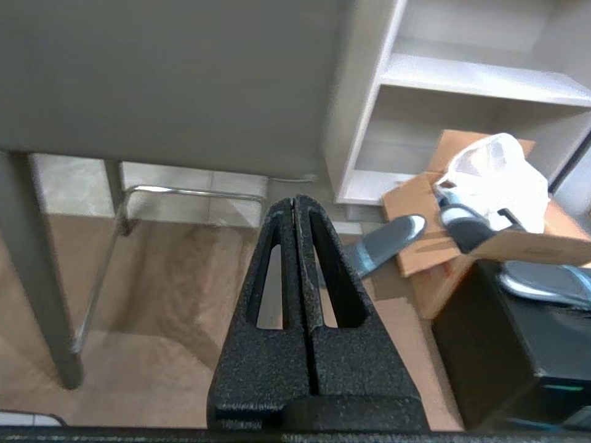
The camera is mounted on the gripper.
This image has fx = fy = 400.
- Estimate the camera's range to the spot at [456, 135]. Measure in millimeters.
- roughly 990 mm
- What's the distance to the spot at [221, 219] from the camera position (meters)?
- roughly 1.129 m
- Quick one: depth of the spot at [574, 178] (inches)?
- roughly 42.5 in
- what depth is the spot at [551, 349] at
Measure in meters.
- roughly 0.672 m
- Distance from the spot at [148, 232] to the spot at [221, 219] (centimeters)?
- roughly 20.7 cm
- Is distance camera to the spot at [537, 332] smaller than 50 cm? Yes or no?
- no
